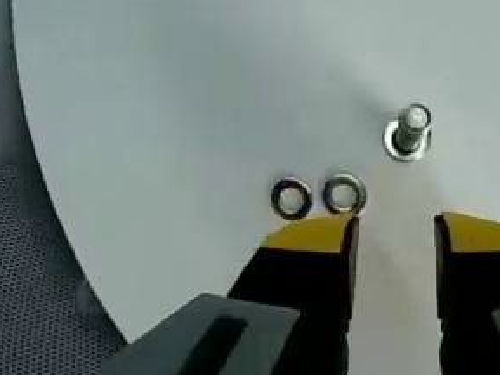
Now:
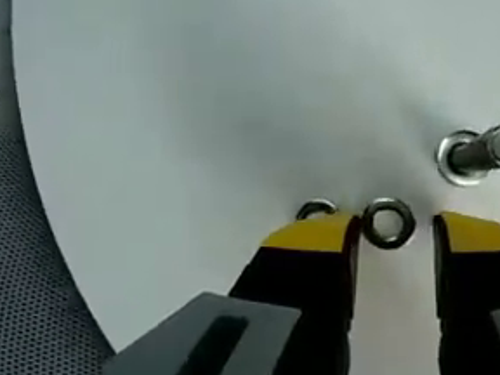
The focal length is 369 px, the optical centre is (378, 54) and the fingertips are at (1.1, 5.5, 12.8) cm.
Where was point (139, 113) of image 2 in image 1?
[136, 117]
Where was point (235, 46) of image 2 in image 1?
[217, 55]
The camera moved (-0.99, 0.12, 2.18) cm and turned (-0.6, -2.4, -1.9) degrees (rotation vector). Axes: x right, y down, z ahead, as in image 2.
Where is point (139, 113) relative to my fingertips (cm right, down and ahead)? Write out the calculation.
In image 1: (136, 117)
Lens distortion: too large to triangulate
Depth ≈ 13.8 cm
Right of the camera ≈ -10.7 cm
Down from the camera ≈ 2.7 cm
Offset = (right, down, depth) − fingertips = (-10.7, 2.7, 13.8) − (1.1, 5.5, 12.8) = (-11.8, -2.8, 1.0) cm
If I closed now, would that point be between the fingertips? no
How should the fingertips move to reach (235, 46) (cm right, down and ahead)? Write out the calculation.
In image 1: (217, 55)
Lens distortion: too large to triangulate
Depth ≈ 14.6 cm
Right of the camera ≈ -6.0 cm
Down from the camera ≈ -0.3 cm
Offset = (right, down, depth) − fingertips = (-6.0, -0.3, 14.6) − (1.1, 5.5, 12.8) = (-7.1, -5.8, 1.8) cm
If I closed now, would that point be between the fingertips? no
